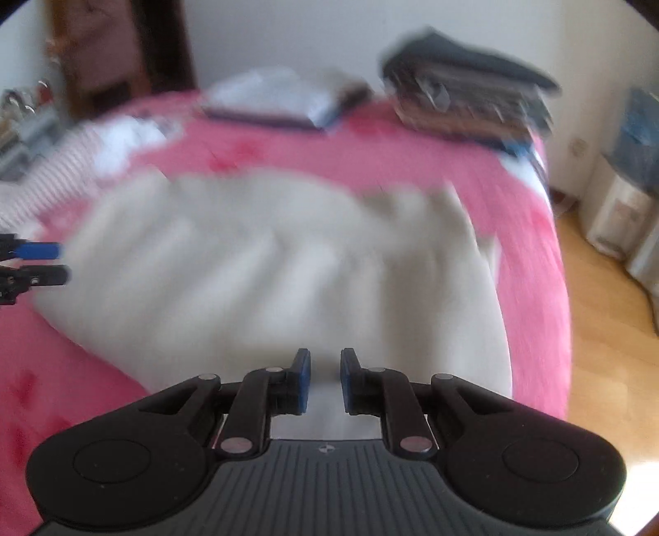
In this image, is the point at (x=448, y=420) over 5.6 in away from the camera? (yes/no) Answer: No
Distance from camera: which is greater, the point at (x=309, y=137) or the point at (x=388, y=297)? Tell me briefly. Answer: the point at (x=309, y=137)
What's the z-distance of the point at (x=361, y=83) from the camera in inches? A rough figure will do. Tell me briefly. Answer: About 21 in from the camera.
